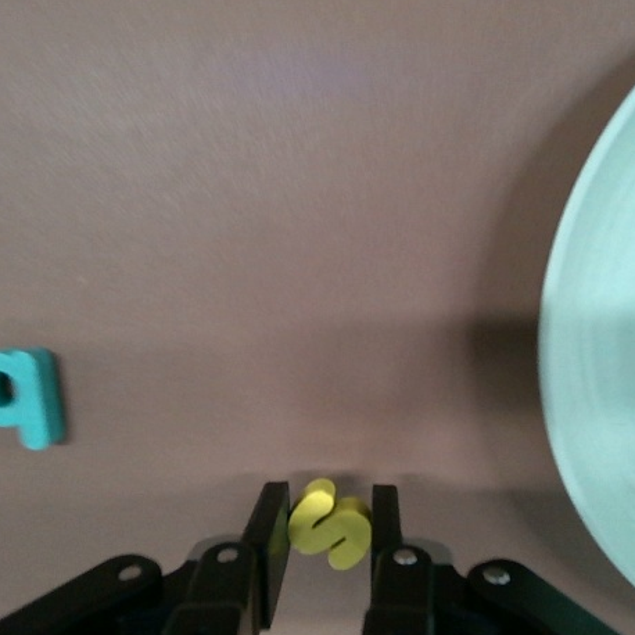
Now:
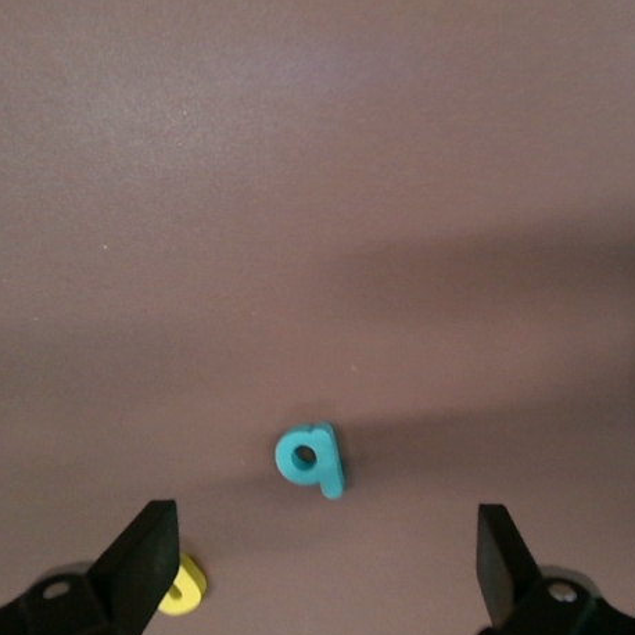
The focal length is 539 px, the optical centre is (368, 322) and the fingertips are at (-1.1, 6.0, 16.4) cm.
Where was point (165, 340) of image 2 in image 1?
out of view
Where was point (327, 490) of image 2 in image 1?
[28, 438]
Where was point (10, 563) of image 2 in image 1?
out of view
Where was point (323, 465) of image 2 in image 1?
[26, 403]
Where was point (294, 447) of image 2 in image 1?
out of view
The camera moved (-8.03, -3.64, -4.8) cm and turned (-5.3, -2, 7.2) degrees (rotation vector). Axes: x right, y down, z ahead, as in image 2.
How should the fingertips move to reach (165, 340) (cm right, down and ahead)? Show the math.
Match in image 1: out of view, so can't triangulate
Depth ≈ 21.8 cm
Right of the camera = (x - centre x) * depth / focal length = (165 - 368) * 21.8 / 539 = -8.2 cm
Down from the camera = (y - centre y) * depth / focal length = (340 - 322) * 21.8 / 539 = 0.7 cm
From the fingertips = (right, down, depth) - fingertips = (-8.2, 0.7, 21.8) - (-1.1, 6.0, 16.4) = (-7.1, -5.3, 5.4) cm
Is that point where the fingertips would close? no
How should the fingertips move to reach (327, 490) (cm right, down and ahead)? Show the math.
Match in image 1: (28, 438)
Lens distortion: small
With the camera's turn undone = (28, 438) rotated by (5.3, 2, -7.2) degrees = (73, 424)
Parallax in x = 73 - 327 = -254 px
Pixels from centre = 73 - 368 = -295 px
Depth = (focal length * move right - pixels from centre * move ahead) / parallax = (539 * (-8.03) - (-295) * (-4.8)) / (-254) = (-4328.17 - 1416) / (-254) = -5744.17 / (-254) = 22.6 cm
Right of the camera = (x - centre x) * depth / focal length = (327 - 368) * 22.6 / 539 = -1.7 cm
Down from the camera = (y - centre y) * depth / focal length = (490 - 322) * 22.6 / 539 = 7.0 cm
From the fingertips = (right, down, depth) - fingertips = (-1.7, 7.0, 22.6) - (-1.1, 6.0, 16.4) = (-0.6, 1.0, 6.2) cm
Is that point where the fingertips would close? no
